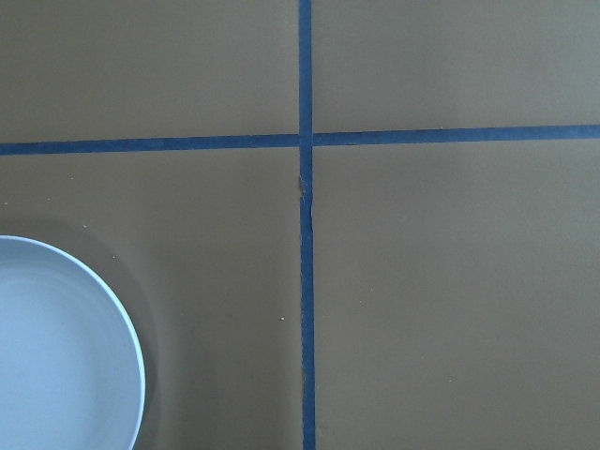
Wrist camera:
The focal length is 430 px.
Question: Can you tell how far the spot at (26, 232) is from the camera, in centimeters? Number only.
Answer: 36.1

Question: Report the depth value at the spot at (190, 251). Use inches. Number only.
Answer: 13.8

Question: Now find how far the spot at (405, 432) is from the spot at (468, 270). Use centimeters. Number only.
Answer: 13.6

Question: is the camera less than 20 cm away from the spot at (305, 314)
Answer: no

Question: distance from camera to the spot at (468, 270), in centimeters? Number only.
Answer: 33.4

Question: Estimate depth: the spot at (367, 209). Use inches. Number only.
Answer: 13.4

